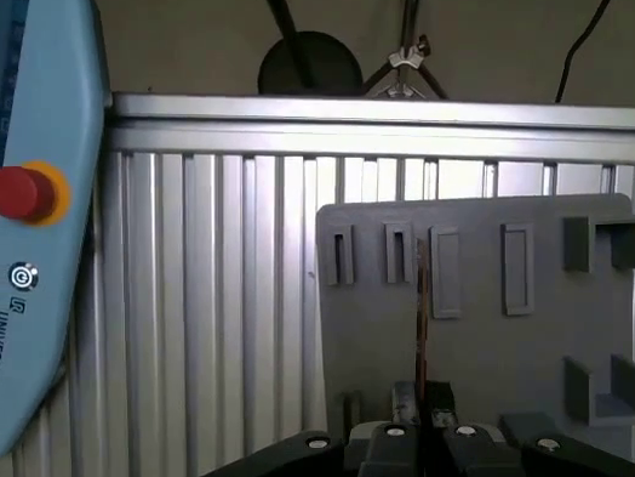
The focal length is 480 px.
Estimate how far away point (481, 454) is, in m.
0.107
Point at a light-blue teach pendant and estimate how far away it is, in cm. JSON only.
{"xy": [28, 214], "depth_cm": 25.6}
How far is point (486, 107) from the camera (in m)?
0.310
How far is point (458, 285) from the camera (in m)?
0.306
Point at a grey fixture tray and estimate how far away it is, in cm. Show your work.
Location: (501, 362)
Edges: (322, 325), (630, 325)
Size in pixels = 630 - 322 = 308 px
Physical size ≈ 20.5 cm
Distance = focal length * physical size / size in pixels = 480 * 20.5 / 308 = 31.9 cm
